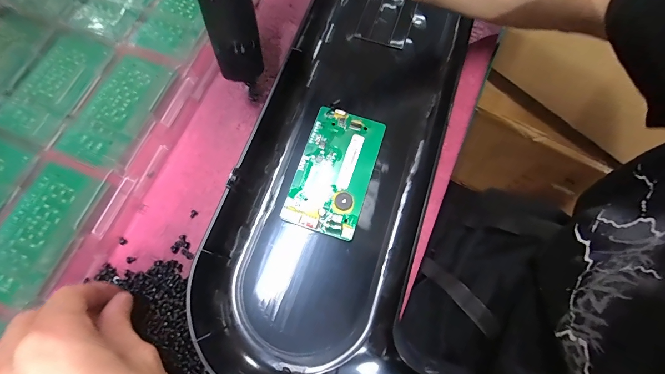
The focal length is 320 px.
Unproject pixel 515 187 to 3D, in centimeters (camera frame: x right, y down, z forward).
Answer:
(41.2, 0.2, 72.2)

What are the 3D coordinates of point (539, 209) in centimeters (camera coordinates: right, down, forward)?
(28.7, 3.1, 44.6)

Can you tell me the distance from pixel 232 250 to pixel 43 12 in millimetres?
305

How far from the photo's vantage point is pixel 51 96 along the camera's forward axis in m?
0.28

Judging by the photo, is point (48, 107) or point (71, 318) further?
point (48, 107)

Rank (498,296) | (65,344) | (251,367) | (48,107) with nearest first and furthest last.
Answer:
(65,344) < (251,367) < (48,107) < (498,296)

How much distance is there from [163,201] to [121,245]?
0.04 m

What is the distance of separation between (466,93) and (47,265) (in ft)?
1.22

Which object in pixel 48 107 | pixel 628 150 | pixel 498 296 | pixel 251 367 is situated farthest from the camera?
pixel 628 150

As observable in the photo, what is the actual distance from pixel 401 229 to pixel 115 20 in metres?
0.34

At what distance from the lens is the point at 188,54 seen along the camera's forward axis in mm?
298

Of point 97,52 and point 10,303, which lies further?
point 97,52

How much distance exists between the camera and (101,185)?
260 millimetres

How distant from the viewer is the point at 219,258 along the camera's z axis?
24.5 cm

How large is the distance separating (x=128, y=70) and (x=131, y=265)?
17.8 centimetres

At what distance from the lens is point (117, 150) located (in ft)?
0.88

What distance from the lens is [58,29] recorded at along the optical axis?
1.012 ft

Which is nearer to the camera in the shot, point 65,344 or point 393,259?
point 65,344

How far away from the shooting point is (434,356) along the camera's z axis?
36.4 cm

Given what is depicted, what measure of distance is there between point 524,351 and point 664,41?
27.4cm

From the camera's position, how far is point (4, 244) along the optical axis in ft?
0.80

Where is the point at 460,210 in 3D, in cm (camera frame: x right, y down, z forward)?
(18.2, 3.4, 45.7)

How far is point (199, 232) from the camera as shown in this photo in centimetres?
25.8
